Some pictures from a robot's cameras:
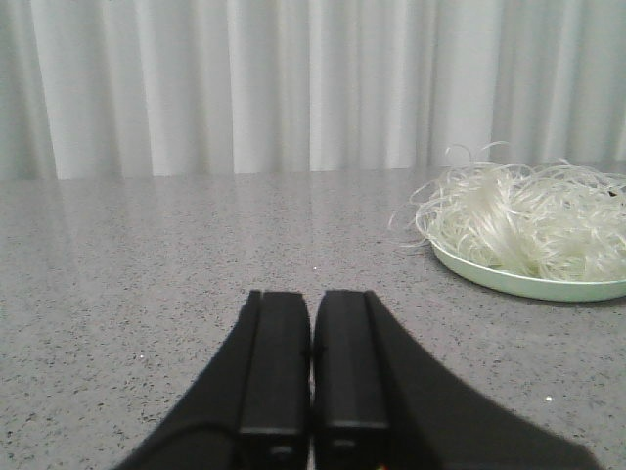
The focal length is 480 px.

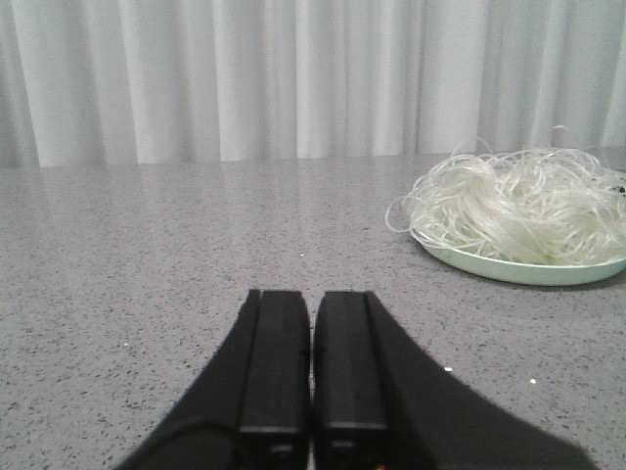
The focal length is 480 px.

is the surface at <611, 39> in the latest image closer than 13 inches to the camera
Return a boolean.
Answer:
false
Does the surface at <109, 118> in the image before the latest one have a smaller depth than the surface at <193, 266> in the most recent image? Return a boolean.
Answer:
false
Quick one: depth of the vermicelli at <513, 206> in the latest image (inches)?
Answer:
14.3 inches
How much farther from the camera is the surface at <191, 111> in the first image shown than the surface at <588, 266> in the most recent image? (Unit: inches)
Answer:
17.0 inches
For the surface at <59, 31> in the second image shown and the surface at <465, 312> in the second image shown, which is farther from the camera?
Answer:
the surface at <59, 31> in the second image shown
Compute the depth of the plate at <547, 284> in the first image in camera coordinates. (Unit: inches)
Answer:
13.3 inches
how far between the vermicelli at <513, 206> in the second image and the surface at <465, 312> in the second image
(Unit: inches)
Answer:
3.7 inches
